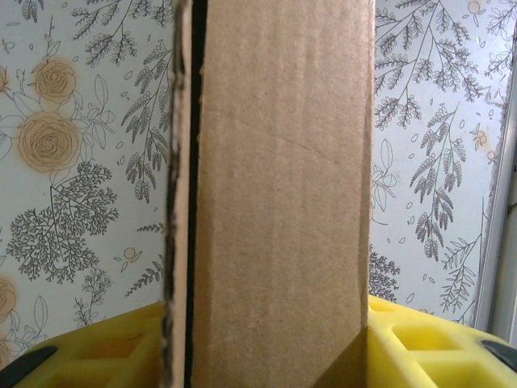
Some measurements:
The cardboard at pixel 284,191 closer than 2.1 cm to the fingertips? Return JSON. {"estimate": false}
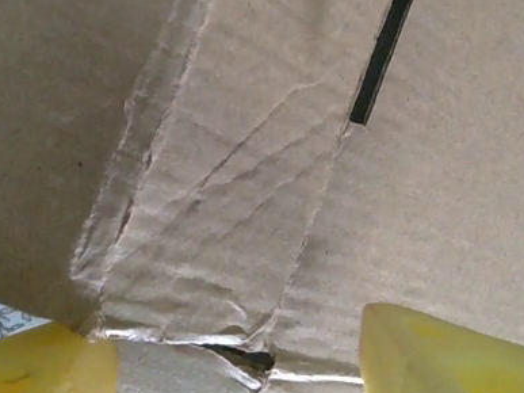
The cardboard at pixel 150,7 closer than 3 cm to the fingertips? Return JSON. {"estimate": false}
